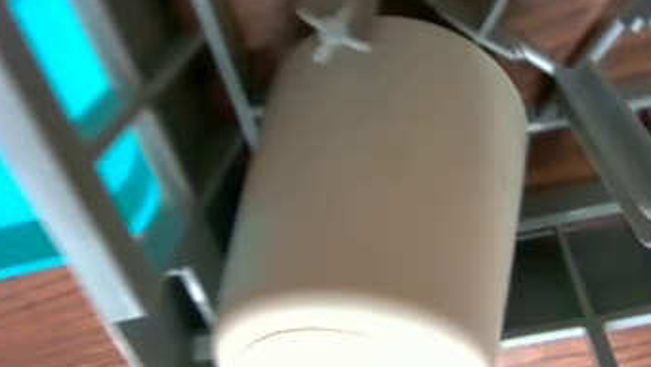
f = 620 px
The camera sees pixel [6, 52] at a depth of 10 cm.
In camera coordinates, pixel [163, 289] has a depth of 14 cm.
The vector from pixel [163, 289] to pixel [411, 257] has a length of 6 cm.
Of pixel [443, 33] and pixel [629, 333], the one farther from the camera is pixel [629, 333].
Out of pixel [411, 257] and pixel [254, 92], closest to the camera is pixel [411, 257].
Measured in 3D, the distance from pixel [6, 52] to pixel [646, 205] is 12 cm.
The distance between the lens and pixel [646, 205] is 12 cm.
